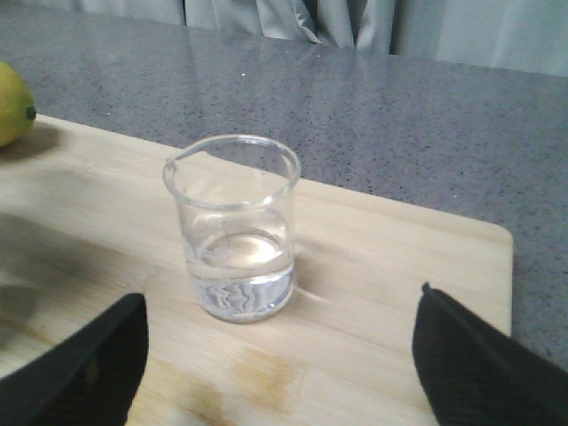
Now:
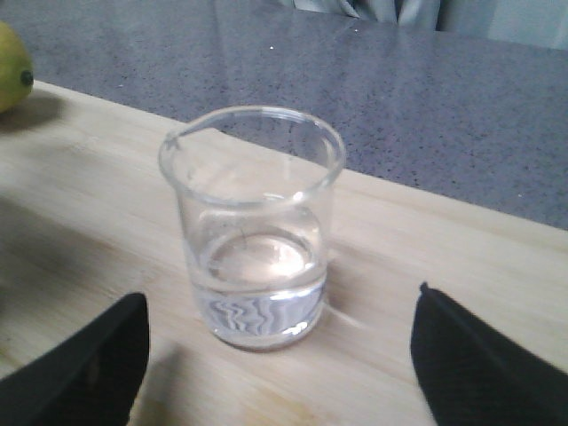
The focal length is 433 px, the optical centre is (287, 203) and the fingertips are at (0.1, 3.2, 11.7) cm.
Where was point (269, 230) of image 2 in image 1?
[247, 230]
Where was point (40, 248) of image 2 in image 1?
[57, 255]
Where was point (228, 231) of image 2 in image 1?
[215, 232]
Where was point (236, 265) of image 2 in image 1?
[224, 257]
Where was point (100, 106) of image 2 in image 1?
[94, 134]
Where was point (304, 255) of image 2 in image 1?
[275, 247]
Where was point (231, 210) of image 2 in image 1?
[218, 213]
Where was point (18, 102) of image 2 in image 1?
[22, 134]
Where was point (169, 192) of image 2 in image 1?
[164, 205]
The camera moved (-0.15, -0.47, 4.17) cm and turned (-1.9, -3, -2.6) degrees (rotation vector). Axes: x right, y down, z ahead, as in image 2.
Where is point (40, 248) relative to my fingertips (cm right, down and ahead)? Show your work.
In image 1: (57, 255)
Lens distortion: small
Corrected for the turn = (57, 255) rotated by (1.9, 3, 2.6) degrees = (84, 230)
Shift in x = 84 - 40 = 44 px
Pixels from centre = 84 - 287 = -203 px
Depth = (focal length × move right - pixels from centre × move ahead) / shift = (433 × (-0.15) - (-203) × 4.17) / 44 = (-64.95 - (-846.51)) / 44 = 781.56 / 44 = 17.8 cm
Right of the camera ≈ -10.0 cm
Down from the camera ≈ 1.8 cm
From the fingertips = (right, down, depth) - fingertips = (-10.0, 1.8, 17.8) - (0.1, 3.2, 11.7) = (-10.1, -1.4, 6.1) cm
If I closed now, would that point be between the fingertips? no
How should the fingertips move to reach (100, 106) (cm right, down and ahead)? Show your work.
In image 1: (94, 134)
Lens distortion: small
Corrected for the turn = (94, 134) rotated by (1.9, 3, 2.6) degrees = (123, 113)
Shift in x = 123 - 100 = 23 px
Pixels from centre = 123 - 287 = -164 px
Depth = (focal length × move right - pixels from centre × move ahead) / shift = (433 × (-0.15) - (-164) × 4.17) / 23 = (-64.95 - (-683.88)) / 23 = 618.93 / 23 = 26.9 cm
Right of the camera ≈ -11.5 cm
Down from the camera ≈ -5.9 cm
From the fingertips = (right, down, depth) - fingertips = (-11.5, -5.9, 26.9) - (0.1, 3.2, 11.7) = (-11.6, -9.1, 15.2) cm
If I closed now, would that point be between the fingertips? no
